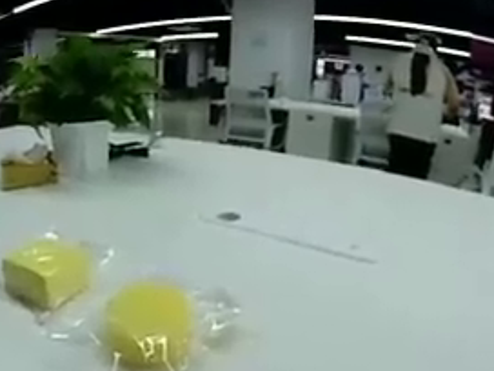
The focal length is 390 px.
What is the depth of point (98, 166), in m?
0.88
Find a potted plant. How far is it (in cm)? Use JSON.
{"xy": [86, 90], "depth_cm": 77.4}
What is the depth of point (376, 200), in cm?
75.8
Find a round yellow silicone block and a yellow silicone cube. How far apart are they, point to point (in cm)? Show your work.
Round yellow silicone block: at (149, 326), depth ≈ 30.5 cm
Yellow silicone cube: at (44, 271), depth ≈ 36.6 cm
Difference in the image plane ≈ 12.7 cm
Depth difference = 36.6 - 30.5 = 6.1 cm
Total distance = √(difference in the image plane² + depth difference²) = √(12.7² + 6.1²) = 14.1 cm
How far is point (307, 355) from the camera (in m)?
0.33
